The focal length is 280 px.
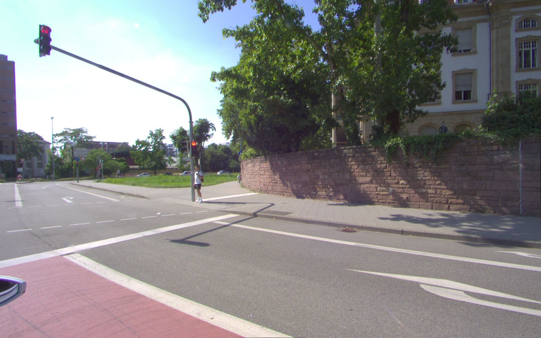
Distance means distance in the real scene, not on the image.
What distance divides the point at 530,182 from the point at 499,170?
0.77m

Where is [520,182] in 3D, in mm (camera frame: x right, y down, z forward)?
(7391, 238, 8183)

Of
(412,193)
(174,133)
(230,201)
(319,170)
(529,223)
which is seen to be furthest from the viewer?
(174,133)

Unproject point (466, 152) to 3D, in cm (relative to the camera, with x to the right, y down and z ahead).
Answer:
(637, -69, 901)

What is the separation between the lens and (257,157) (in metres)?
22.4

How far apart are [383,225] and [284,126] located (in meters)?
10.3

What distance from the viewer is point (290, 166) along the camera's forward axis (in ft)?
49.6

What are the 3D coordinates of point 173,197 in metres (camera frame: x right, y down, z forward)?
(-6.18, 1.39, 17.51)

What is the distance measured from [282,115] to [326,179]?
14.2ft

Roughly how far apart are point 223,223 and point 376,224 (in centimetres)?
455

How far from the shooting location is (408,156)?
10.2 m

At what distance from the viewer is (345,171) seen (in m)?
12.1

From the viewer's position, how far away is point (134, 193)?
20.1 metres

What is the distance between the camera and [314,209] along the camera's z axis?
35.1 ft

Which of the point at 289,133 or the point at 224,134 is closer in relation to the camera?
the point at 289,133

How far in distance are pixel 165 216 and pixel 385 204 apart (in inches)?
331

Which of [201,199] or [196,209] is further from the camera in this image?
[201,199]

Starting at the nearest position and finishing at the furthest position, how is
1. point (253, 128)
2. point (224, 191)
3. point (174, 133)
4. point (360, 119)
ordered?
point (360, 119)
point (253, 128)
point (224, 191)
point (174, 133)

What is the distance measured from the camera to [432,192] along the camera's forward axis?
31.7 feet

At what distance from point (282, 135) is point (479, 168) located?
9485 millimetres

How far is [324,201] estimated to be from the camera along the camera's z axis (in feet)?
42.1

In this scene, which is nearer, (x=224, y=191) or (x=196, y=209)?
(x=196, y=209)

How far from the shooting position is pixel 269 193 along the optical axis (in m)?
17.3
